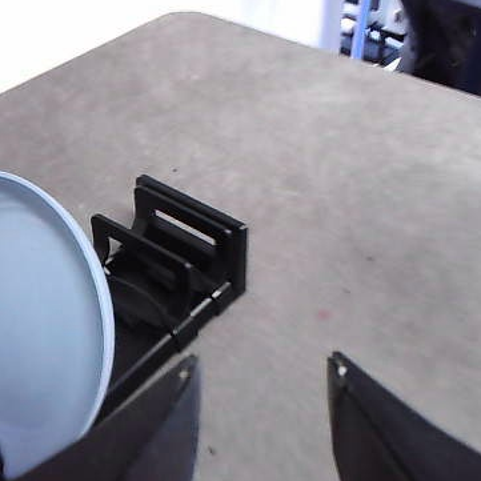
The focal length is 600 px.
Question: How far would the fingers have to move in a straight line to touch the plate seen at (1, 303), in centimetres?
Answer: 33.3 cm away.

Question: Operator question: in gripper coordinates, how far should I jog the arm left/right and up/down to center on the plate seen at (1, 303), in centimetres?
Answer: You'd move 17.9 cm to the left and 10.6 cm down.

